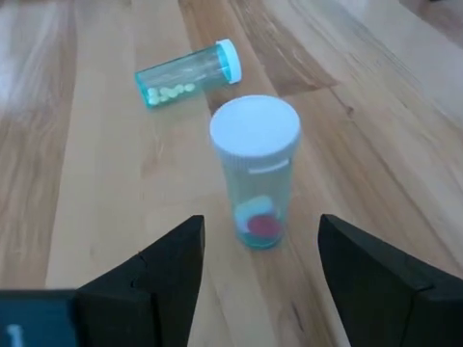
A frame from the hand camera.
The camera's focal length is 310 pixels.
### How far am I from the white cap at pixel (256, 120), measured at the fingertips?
Approximately 4cm

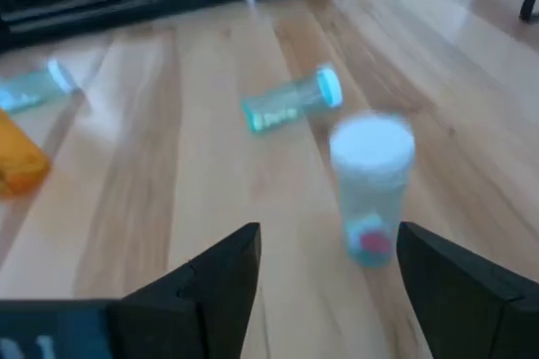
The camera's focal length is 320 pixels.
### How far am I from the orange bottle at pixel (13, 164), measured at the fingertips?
Approximately 21cm

